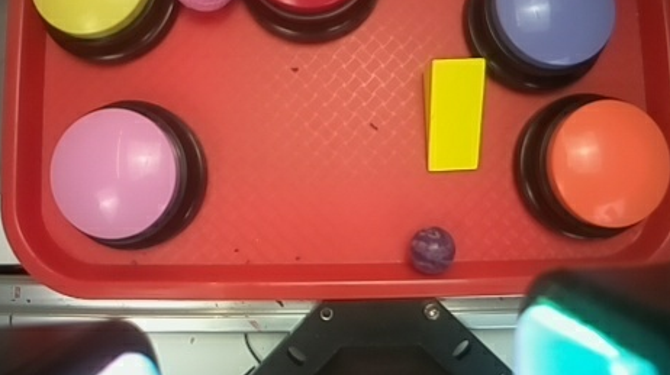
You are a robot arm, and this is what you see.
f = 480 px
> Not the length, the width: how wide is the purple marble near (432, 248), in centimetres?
2.5 centimetres.
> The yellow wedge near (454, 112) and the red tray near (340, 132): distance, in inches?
2.7 inches.
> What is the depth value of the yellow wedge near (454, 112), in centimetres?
27.6 centimetres.
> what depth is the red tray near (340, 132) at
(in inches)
11.4 inches.
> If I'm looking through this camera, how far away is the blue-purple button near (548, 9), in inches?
10.2 inches.
